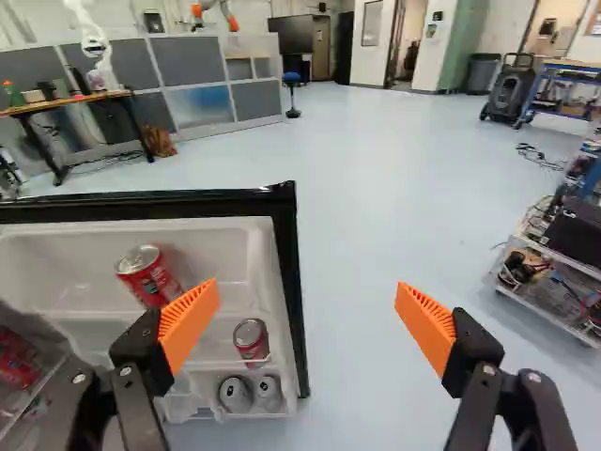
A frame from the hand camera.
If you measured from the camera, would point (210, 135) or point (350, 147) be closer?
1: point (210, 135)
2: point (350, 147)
2: point (350, 147)
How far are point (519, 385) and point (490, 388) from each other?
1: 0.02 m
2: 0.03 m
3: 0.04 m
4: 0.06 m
1: 0.02 m
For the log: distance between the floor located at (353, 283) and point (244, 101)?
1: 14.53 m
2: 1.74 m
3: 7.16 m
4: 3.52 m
4: 3.52 m
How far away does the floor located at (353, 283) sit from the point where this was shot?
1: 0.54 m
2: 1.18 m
2: 1.18 m
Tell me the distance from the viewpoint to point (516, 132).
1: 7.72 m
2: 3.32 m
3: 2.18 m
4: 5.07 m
2: 3.32 m
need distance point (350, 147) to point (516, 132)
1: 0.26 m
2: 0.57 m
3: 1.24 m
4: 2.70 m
4: 2.70 m
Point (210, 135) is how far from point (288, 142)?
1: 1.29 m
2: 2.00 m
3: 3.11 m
1: 1.29 m
